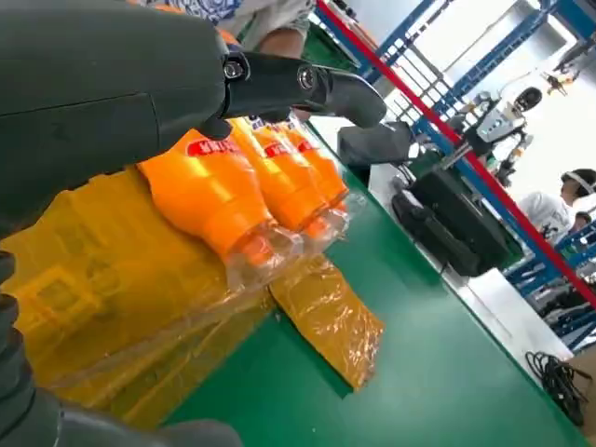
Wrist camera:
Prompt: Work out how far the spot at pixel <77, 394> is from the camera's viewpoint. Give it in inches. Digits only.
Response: 7.4

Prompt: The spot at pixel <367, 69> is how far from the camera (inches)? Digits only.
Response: 98.3

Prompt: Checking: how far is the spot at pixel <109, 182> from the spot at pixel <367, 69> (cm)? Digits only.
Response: 245.7

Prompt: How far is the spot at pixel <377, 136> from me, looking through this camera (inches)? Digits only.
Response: 34.2

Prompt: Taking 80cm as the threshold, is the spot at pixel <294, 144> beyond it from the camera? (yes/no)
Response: no

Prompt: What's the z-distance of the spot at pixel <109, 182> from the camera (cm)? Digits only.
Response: 29.5

